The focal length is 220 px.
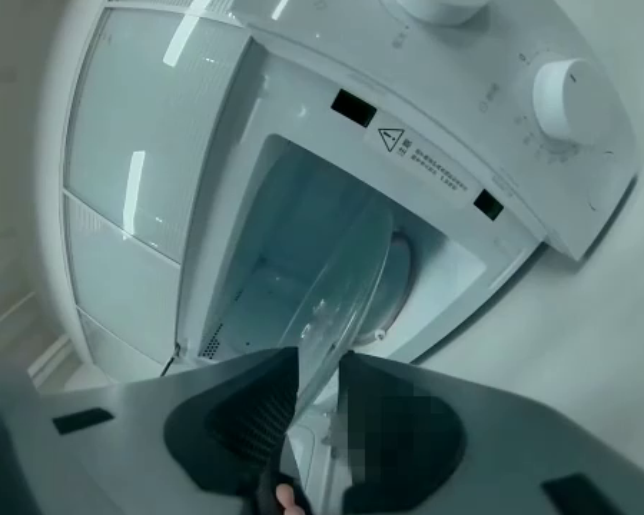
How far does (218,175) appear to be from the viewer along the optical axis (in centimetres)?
11.9

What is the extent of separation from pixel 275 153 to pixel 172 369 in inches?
10.75

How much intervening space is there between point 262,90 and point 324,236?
12.76 inches

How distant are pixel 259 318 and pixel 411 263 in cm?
25.2

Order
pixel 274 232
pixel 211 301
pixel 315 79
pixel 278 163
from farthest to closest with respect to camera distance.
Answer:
pixel 274 232 > pixel 211 301 > pixel 278 163 > pixel 315 79

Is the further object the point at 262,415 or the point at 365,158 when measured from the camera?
the point at 365,158

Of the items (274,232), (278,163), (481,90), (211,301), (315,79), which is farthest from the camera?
(274,232)

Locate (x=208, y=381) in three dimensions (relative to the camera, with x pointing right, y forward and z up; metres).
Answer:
(-0.039, 0.065, -0.044)

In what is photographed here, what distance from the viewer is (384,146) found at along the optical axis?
0.346ft

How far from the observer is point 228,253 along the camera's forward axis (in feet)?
0.510

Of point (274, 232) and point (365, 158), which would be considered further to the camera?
point (274, 232)

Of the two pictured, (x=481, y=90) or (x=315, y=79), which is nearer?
(x=481, y=90)

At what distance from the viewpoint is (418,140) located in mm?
100

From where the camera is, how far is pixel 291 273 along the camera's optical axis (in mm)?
444

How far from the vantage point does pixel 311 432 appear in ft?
0.805

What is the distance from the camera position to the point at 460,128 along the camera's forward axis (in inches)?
3.08

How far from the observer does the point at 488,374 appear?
0.456 ft

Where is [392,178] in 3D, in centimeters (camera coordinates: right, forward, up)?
(4.0, 11.4, 4.5)

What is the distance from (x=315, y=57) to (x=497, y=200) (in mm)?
132

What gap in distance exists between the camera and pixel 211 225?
138mm

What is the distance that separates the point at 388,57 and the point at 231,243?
0.144 meters

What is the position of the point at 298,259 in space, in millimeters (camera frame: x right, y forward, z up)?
(-48, 435, -5)

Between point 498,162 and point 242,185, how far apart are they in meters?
0.142
